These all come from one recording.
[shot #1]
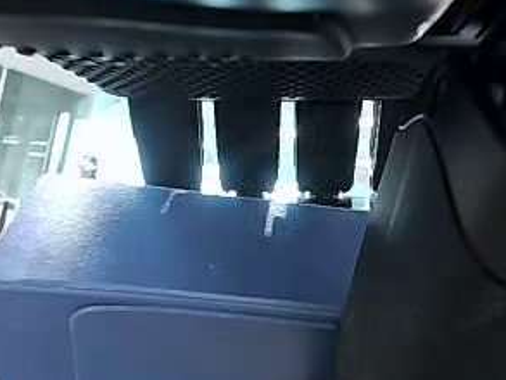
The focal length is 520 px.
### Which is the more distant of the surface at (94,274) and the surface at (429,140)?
The surface at (94,274)

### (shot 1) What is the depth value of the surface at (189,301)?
87 millimeters

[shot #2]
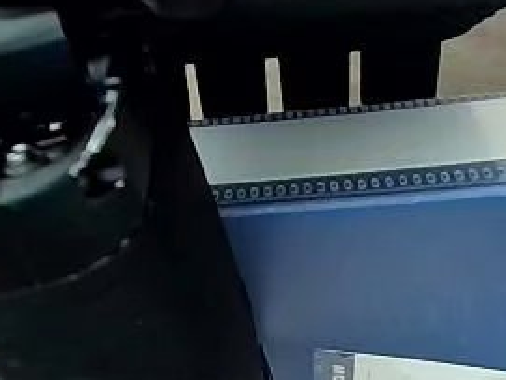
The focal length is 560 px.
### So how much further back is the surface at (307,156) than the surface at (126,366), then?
20 millimeters

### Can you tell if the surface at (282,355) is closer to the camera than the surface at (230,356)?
Nope

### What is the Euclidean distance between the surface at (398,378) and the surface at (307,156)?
51 millimeters

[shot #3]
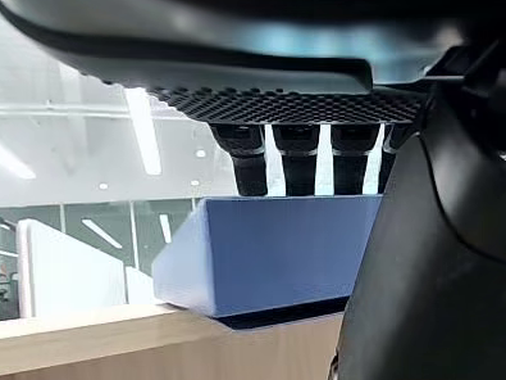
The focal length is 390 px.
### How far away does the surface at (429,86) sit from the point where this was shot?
64 millimeters

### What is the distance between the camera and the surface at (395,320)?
63 millimeters

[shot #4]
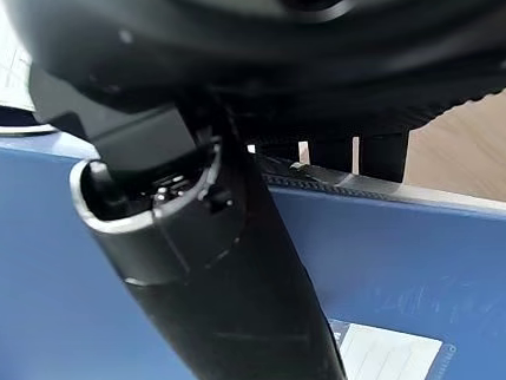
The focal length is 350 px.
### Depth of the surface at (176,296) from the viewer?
67 millimeters

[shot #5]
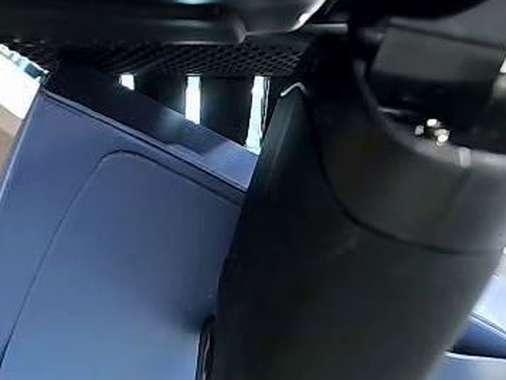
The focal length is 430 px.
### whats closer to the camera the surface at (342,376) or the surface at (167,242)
The surface at (342,376)

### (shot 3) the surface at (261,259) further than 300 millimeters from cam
Nope

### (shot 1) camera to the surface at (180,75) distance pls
88 millimeters

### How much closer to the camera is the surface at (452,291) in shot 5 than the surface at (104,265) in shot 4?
42 millimeters

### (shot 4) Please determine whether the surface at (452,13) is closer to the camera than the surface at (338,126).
Yep

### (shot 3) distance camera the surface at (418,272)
58 millimeters

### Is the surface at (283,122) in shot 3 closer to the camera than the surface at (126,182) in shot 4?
Nope

